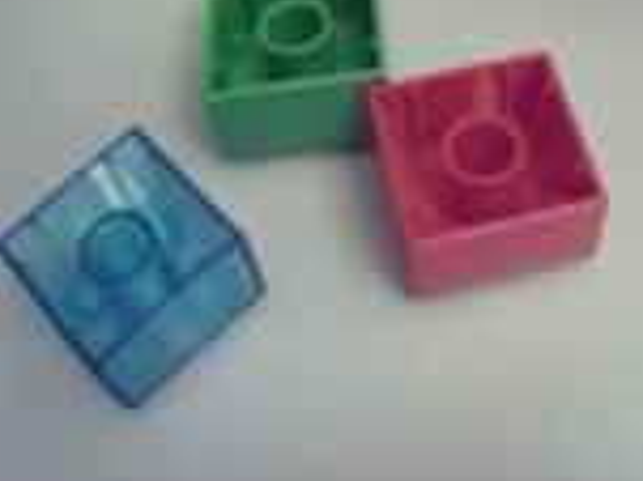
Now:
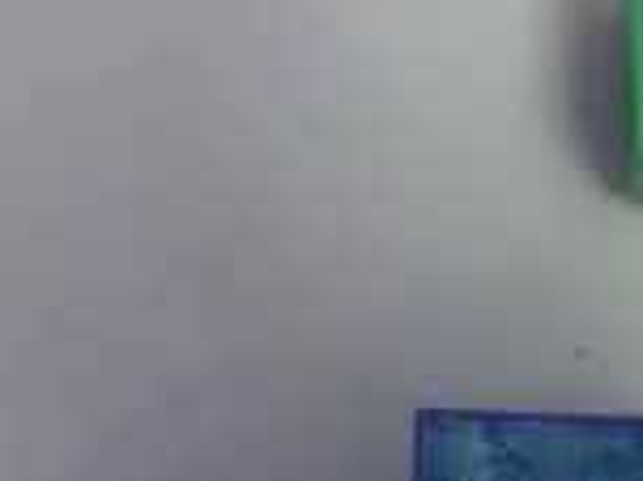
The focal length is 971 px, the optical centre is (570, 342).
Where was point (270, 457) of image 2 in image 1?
out of view
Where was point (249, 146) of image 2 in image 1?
out of view
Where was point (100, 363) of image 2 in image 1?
out of view
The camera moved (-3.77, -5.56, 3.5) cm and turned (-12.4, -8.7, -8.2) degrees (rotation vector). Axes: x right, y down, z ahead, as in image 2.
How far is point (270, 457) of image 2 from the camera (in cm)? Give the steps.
Match in image 1: out of view, so can't triangulate
Depth: about 12.3 cm
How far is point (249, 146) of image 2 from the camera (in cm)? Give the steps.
Match in image 1: out of view, so can't triangulate
Depth: about 13.0 cm
